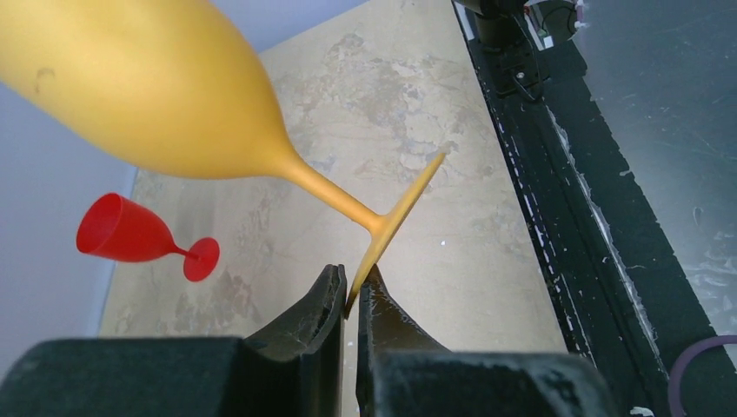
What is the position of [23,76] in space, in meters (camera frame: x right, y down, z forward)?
(-0.120, -0.046, 0.126)

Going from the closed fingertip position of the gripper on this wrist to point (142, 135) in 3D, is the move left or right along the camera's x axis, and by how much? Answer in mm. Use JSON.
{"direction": "left", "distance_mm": 75}

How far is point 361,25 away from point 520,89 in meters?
0.354

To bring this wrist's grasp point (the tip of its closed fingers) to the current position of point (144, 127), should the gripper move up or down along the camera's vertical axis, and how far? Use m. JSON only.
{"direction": "up", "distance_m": 0.055}

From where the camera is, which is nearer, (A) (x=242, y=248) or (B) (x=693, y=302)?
(B) (x=693, y=302)

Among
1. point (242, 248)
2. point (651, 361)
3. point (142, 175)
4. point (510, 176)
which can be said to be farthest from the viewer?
point (142, 175)

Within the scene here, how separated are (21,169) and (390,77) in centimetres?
63.5

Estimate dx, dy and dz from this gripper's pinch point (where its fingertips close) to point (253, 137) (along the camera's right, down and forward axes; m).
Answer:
(-0.038, -0.053, -0.008)

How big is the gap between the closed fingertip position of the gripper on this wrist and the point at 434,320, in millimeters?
298

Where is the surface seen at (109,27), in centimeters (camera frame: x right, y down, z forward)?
(-8.7, -6.0, 12.1)

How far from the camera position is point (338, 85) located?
650mm

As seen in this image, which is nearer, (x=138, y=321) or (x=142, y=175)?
(x=138, y=321)

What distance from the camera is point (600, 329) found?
0.351 m

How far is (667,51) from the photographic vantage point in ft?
1.420

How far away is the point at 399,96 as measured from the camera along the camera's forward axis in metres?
0.582

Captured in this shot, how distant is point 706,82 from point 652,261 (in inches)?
8.50

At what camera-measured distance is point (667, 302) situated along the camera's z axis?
33.6 cm

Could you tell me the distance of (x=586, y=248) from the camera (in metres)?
0.384

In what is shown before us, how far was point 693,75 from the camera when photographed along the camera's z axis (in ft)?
1.344

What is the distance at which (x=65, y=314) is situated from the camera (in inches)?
24.31

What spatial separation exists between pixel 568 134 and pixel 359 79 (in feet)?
1.141

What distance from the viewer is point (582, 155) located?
42.2 cm

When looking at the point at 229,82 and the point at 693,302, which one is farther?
the point at 693,302

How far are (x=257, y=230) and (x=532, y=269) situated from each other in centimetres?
39.7

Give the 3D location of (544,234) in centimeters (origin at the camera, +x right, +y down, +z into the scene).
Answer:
(18.7, 2.4, 40.9)

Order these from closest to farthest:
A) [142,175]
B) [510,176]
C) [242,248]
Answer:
[510,176] → [242,248] → [142,175]

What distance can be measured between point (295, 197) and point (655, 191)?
457mm
